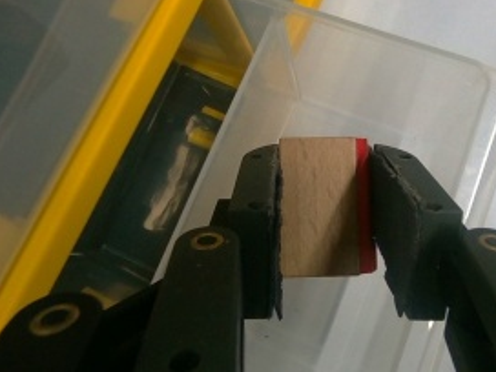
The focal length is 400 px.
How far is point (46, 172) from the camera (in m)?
0.099
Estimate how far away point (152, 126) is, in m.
0.212
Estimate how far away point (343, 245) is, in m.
0.085
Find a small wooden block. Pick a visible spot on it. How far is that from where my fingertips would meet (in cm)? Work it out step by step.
Where the fingertips would meet: pixel (325, 179), depth ≈ 11.4 cm
Small wooden block: pixel (325, 245), depth ≈ 8.5 cm
Forward = object depth − fingertip depth = 8.5 − 11.4 = -2.9 cm
Right of the fingertips ≈ -0.2 cm
Down from the fingertips ≈ 1.2 cm
Distance = √(forward² + right² + down²) = √((-2.9)² + (-0.2)² + 1.2²) = 3.1 cm
